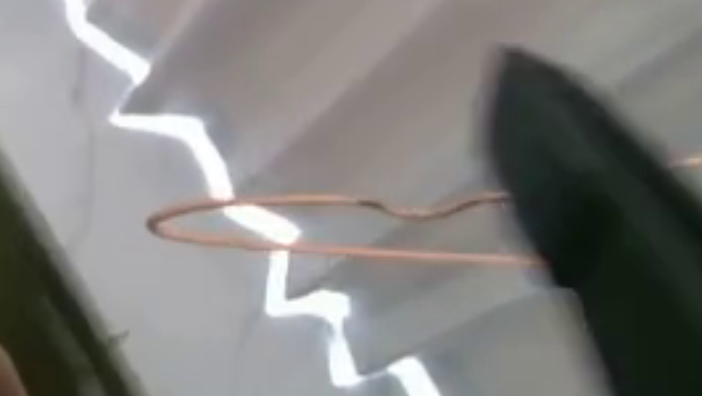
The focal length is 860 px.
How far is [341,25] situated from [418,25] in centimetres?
12.0

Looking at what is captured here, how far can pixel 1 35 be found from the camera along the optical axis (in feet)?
4.451

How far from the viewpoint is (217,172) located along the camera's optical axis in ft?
4.881

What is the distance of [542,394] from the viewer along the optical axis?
1.400 m

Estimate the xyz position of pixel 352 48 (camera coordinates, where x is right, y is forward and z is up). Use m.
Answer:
(-0.003, 1.225, 0.213)

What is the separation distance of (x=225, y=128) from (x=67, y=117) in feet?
0.891

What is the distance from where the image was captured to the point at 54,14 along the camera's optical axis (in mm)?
1442

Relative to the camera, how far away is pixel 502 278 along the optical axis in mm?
1297

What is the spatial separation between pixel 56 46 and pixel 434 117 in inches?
26.40

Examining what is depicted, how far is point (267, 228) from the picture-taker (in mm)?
1495

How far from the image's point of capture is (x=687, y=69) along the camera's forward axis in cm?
103.3

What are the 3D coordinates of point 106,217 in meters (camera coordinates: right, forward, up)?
(-0.395, 1.343, -0.034)

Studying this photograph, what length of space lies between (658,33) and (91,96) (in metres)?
0.877

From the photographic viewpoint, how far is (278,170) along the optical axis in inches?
55.89

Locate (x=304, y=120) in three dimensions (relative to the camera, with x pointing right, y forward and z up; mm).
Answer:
(-77, 1330, 122)

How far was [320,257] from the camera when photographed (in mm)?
1449
